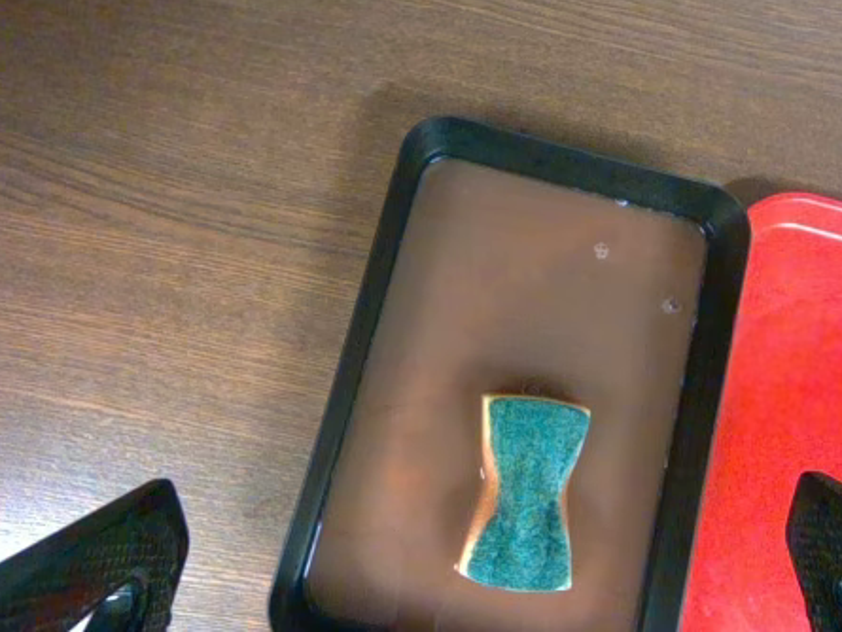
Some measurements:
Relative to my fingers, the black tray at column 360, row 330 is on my left.
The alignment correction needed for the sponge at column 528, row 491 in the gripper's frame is 2 centimeters to the right and 15 centimeters down.
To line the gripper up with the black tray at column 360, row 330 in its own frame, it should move 7 centimeters to the left and 8 centimeters down.
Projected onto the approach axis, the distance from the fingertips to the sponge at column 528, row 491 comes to 15 centimeters.
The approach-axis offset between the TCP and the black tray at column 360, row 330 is 20 centimeters.
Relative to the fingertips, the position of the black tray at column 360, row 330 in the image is higher.
